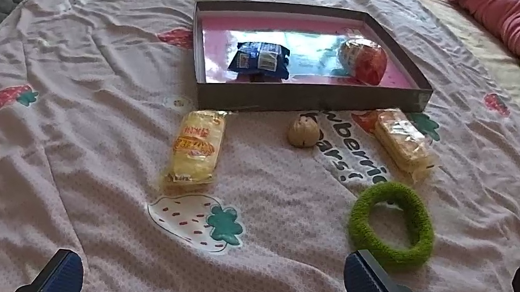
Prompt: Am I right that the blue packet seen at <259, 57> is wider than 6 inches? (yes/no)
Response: no

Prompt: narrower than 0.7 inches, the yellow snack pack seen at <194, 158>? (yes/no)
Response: no

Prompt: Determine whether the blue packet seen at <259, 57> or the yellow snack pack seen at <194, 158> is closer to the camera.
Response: the yellow snack pack

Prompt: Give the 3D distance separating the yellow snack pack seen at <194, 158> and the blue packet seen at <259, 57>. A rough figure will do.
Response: approximately 7 inches

